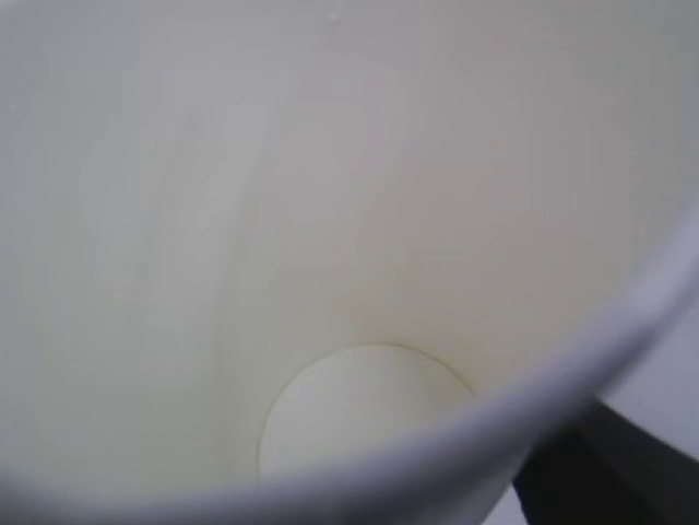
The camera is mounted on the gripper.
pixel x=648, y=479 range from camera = 7 cm
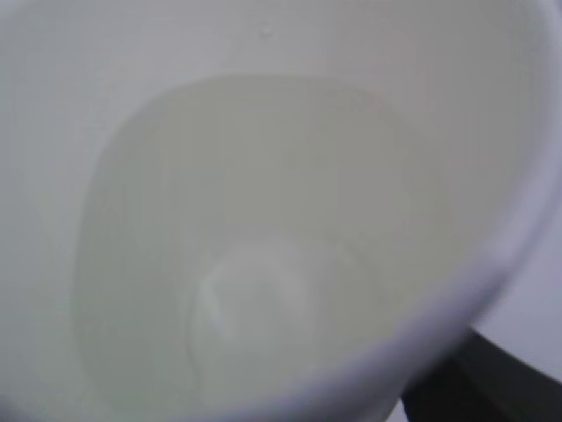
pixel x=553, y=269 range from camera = 24 cm
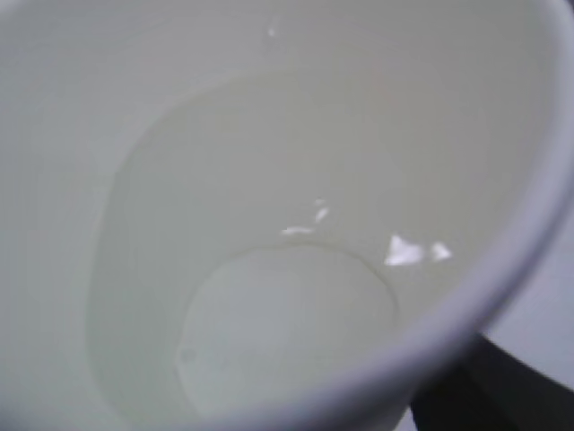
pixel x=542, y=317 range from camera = 28 cm
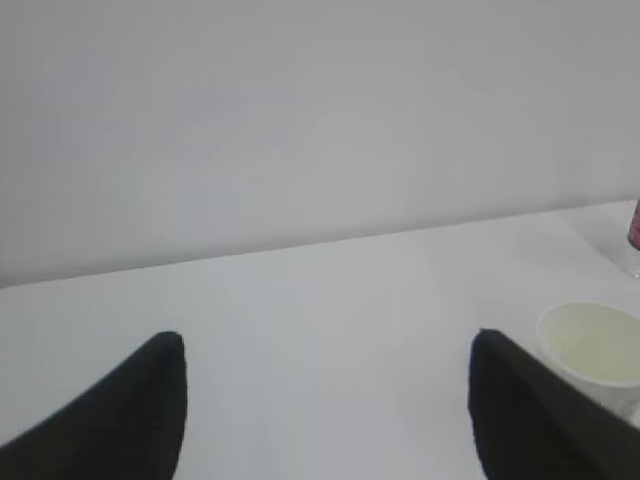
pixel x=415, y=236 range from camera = 72 cm
